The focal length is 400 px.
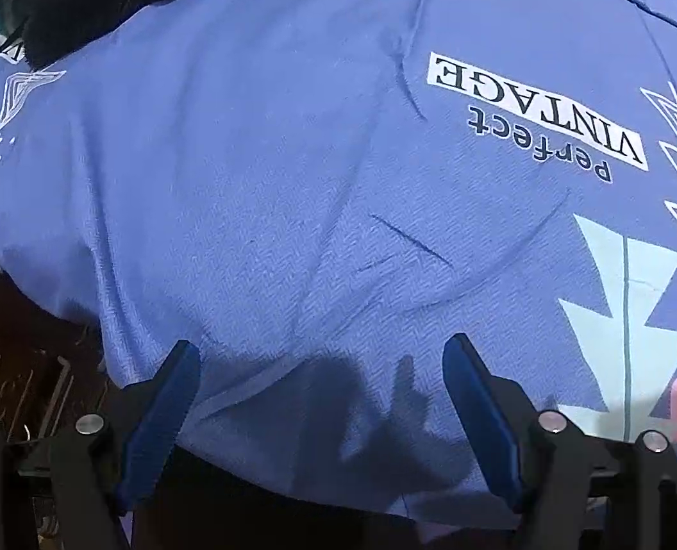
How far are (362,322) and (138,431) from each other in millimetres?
103

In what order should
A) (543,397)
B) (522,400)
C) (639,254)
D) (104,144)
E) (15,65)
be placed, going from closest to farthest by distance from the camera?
1. (522,400)
2. (543,397)
3. (639,254)
4. (104,144)
5. (15,65)

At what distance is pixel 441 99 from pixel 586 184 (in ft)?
0.336

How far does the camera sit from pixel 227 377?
6.40 inches

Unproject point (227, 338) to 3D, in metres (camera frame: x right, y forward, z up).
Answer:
(-0.047, 0.164, -0.028)

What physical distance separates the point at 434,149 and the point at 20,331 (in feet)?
1.836

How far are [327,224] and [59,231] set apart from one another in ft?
0.526

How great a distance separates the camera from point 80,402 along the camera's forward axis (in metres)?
0.570

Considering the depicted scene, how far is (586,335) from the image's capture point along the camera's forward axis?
0.167 m

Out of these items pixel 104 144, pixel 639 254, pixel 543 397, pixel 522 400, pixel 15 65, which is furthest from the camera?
pixel 15 65

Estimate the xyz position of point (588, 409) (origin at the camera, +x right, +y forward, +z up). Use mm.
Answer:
(119, 153, -66)

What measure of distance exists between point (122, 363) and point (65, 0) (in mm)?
337

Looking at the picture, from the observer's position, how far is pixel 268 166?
194 mm

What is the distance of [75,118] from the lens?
0.710 ft

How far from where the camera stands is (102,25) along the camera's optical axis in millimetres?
263

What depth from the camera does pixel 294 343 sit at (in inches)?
6.29

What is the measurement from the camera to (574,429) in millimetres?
71

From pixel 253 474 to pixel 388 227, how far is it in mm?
133

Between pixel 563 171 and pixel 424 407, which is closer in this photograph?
pixel 424 407

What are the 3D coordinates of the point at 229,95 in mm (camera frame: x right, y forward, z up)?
(-67, 219, 111)

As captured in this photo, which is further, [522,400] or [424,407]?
[424,407]

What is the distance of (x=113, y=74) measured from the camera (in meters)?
0.240

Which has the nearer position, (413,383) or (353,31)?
(413,383)
